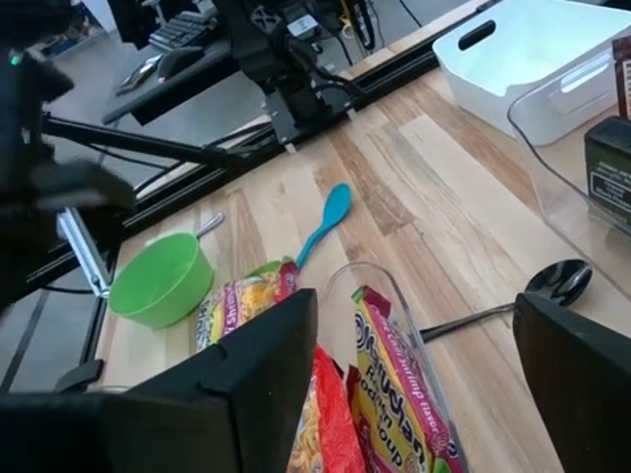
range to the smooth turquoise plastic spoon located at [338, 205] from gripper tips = 41.7 centimetres
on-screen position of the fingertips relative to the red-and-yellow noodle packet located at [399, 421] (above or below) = above
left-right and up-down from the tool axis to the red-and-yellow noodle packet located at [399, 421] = right 0.1 centimetres and down 10.9 centimetres
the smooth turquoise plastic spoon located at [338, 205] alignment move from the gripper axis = left 5.8 centimetres and down 9.3 centimetres
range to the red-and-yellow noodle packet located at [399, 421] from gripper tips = 13.3 centimetres
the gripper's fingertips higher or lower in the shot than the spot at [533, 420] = higher
